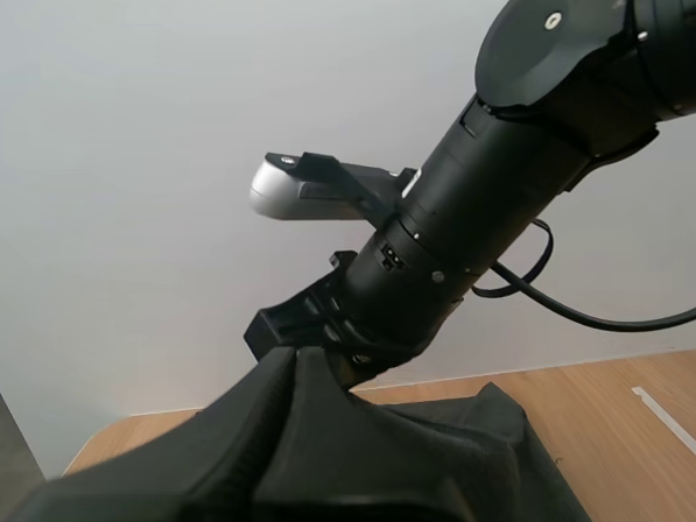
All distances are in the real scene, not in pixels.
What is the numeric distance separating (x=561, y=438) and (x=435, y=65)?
1.298ft

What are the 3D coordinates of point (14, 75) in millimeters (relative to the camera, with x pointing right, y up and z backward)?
(-326, 182, -435)

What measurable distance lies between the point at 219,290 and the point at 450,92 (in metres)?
0.334

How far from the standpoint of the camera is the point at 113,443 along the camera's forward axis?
55.3 cm

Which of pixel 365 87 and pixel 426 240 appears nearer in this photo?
pixel 426 240

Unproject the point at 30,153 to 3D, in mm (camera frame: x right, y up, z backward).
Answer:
(-331, 113, -465)

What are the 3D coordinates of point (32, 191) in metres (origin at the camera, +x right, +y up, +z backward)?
(-0.341, 0.075, -0.481)

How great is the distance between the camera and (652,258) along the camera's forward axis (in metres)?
0.522

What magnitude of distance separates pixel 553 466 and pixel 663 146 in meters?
0.348

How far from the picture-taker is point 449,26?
422 millimetres

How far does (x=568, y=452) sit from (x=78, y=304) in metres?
0.562

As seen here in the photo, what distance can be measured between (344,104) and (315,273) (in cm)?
19.0

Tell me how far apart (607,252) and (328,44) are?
0.385 metres

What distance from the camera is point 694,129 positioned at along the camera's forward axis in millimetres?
466

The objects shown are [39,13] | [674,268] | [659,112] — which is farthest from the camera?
[674,268]

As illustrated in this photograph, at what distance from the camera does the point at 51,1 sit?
0.410 metres

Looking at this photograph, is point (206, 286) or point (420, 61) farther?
point (206, 286)

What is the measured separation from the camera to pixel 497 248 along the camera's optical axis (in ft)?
0.698

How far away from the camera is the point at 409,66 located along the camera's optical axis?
436 mm

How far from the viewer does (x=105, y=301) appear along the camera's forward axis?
0.534 m

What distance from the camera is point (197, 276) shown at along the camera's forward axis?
52.3cm

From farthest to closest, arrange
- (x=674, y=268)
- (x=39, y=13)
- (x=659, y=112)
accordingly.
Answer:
(x=674, y=268) > (x=39, y=13) > (x=659, y=112)

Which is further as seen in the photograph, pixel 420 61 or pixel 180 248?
pixel 180 248
